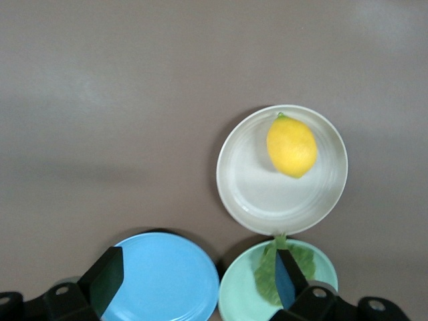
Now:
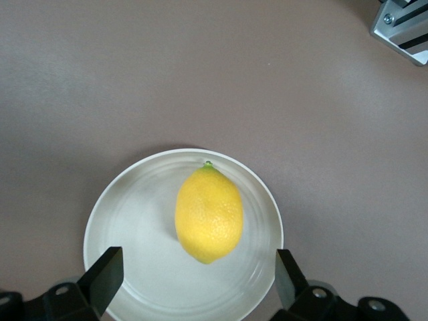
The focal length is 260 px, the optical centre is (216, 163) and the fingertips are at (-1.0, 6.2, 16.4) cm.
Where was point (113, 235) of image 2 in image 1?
[230, 180]
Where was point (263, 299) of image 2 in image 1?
[342, 195]
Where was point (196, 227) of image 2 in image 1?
[288, 154]
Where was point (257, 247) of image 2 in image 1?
[328, 162]
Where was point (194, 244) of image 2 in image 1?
[289, 166]
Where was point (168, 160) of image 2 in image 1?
[252, 121]
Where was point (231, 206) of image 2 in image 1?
[306, 135]
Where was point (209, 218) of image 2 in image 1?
[295, 147]
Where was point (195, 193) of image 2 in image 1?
[281, 134]
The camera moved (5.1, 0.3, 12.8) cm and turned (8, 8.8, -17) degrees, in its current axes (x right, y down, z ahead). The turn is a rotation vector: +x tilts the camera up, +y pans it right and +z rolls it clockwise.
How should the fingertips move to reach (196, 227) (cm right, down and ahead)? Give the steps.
Match in image 1: (288, 154)
Lens distortion: small
Corrected for the turn = (288, 154) rotated by (-8, -8.8, 17) degrees = (242, 205)
Parallax in x = 242 - 196 = 46 px
Pixels from centre = 242 - 216 = 26 px
Depth = (focal length · move right - pixels from centre · move ahead) / parallax = (260 · 5.1 - 26 · 12.8) / 46 = (1326 - 332.8) / 46 = 993.2 / 46 = 21.6 cm
Right of the camera = (x - centre x) · depth / focal length = (196 - 216) · 21.6 / 260 = -1.7 cm
Down from the camera = (y - centre y) · depth / focal length = (227 - 163) · 21.6 / 260 = 5.3 cm
From the fingertips = (right, down, depth) - fingertips = (-1.7, 5.3, 21.6) - (-1.0, 6.2, 16.4) = (-0.7, -0.9, 5.2) cm
Between the fingers? no
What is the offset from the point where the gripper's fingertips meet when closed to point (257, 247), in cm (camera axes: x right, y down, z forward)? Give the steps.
Match in image 1: (328, 162)
Lens distortion: small
Corrected for the turn = (328, 162) rotated by (-8, -8.8, 17) degrees = (276, 223)
Parallax in y = 223 - 247 = -24 px
Pixels from centre = 223 - 163 = 60 px
Depth = (focal length · move down - pixels from centre · move ahead) / parallax = (260 · 0.3 - 60 · 12.8) / (-24) = (78 - 768) / (-24) = -690 / (-24) = 28.8 cm
Right of the camera = (x - centre x) · depth / focal length = (257 - 216) · 28.8 / 260 = 4.5 cm
Down from the camera = (y - centre y) · depth / focal length = (247 - 163) · 28.8 / 260 = 9.3 cm
From the fingertips = (right, down, depth) - fingertips = (4.5, 9.3, 28.8) - (-1.0, 6.2, 16.4) = (5.5, 3.1, 12.4) cm
Between the fingers? no
